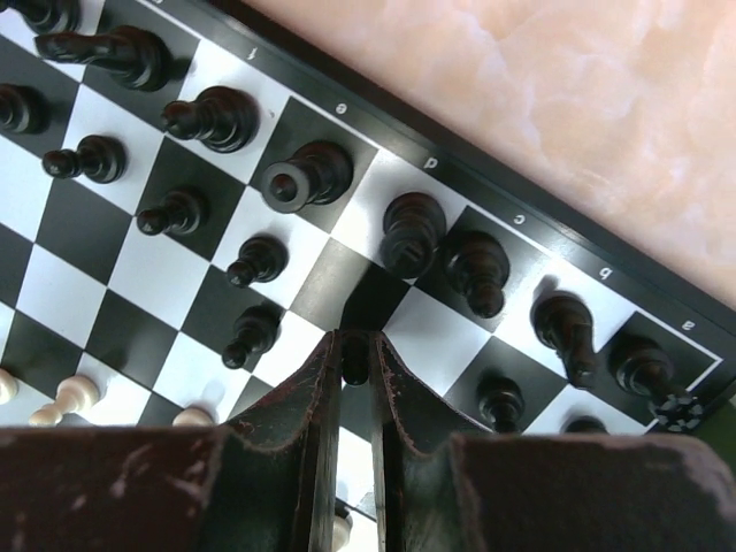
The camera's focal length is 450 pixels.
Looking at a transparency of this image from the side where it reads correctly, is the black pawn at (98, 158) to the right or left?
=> left
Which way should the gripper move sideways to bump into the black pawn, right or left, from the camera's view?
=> left
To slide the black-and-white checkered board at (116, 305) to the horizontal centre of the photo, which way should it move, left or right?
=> right
